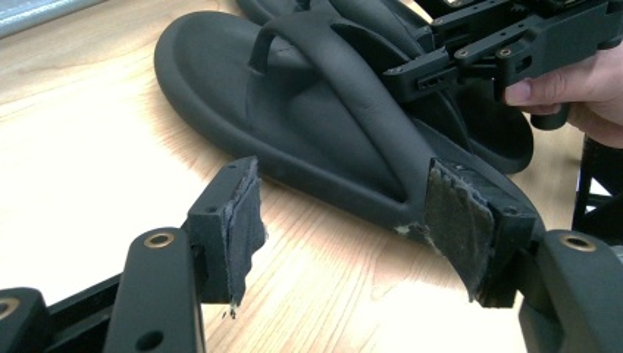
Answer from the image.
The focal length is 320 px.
The estimated depth of point (299,181) from the camera is 180 millimeters.
The range from the camera to point (481,206) is 78 millimeters.
The scene depth at point (81,121) is 168 millimeters.
The camera is separated from point (391,149) by 170 millimeters.
Along the camera's viewing axis, point (74,163) is 157 millimeters out.
